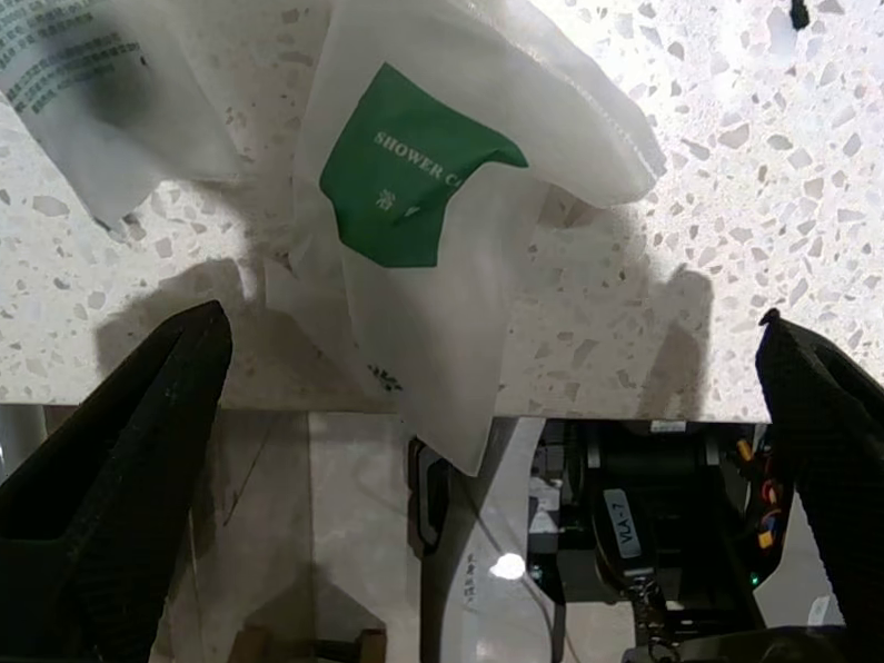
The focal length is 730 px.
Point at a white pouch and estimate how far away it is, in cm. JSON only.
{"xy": [466, 111], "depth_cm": 11.2}
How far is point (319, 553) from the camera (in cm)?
124.2
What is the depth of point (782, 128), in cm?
14.4
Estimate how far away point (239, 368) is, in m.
0.16
